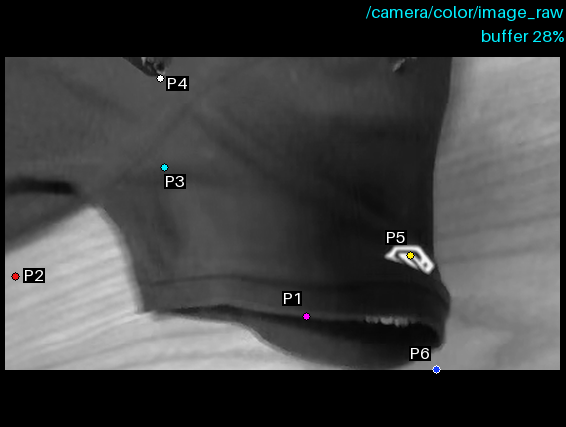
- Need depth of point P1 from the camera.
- 19cm
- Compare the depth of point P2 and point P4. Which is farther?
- point P2
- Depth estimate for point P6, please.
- 19cm
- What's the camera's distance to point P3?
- 19cm
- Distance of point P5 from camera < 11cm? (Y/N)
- N
